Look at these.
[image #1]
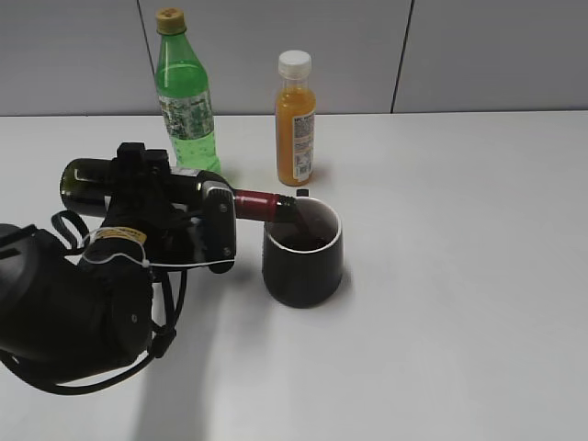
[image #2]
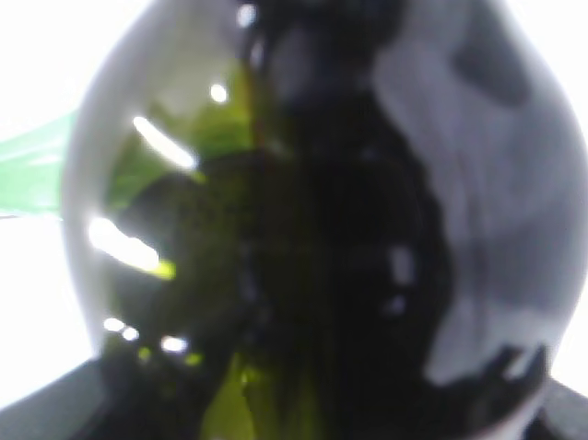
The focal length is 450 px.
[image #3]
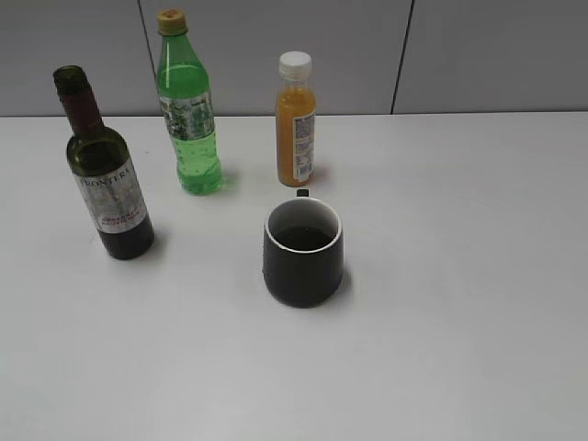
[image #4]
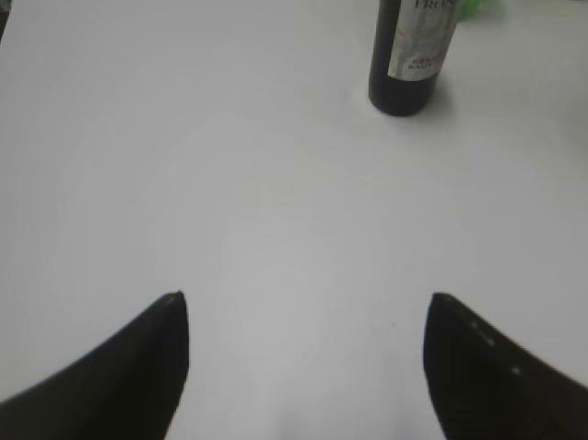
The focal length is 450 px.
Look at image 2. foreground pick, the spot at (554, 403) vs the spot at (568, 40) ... the spot at (554, 403)
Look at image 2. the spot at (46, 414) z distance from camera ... 6.8 cm
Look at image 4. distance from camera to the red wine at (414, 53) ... 34.1 cm
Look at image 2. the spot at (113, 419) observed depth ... 7.0 cm
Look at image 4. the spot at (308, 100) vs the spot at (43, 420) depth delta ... 38.0 cm
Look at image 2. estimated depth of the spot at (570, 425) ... 6.4 cm
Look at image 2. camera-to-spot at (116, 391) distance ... 7.5 cm
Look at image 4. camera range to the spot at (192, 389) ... 32.5 cm
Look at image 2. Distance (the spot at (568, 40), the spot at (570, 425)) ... 13.9 cm
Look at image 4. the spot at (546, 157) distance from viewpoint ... 40.0 cm
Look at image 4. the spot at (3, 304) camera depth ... 36.3 cm
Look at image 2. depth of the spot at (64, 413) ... 6.8 cm
